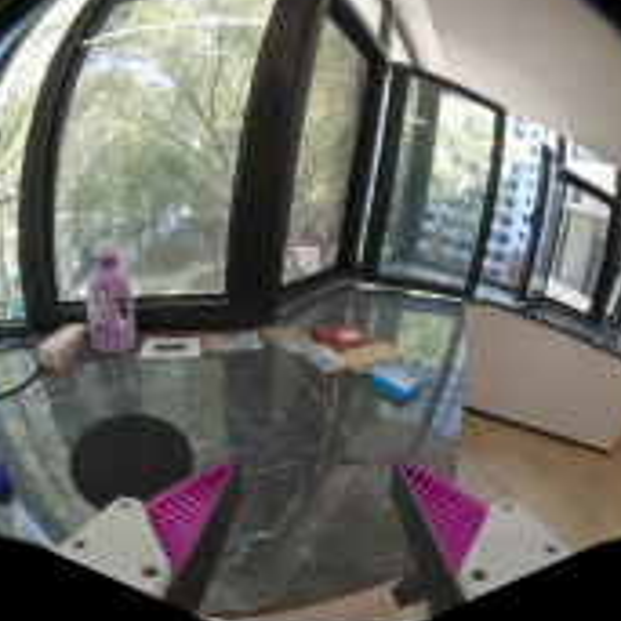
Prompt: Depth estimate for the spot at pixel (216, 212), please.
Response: 802 millimeters

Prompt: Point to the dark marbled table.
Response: (292, 433)

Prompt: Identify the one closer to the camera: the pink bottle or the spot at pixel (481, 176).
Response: The pink bottle

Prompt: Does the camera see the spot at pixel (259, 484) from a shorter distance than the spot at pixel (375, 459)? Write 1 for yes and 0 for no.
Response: 1

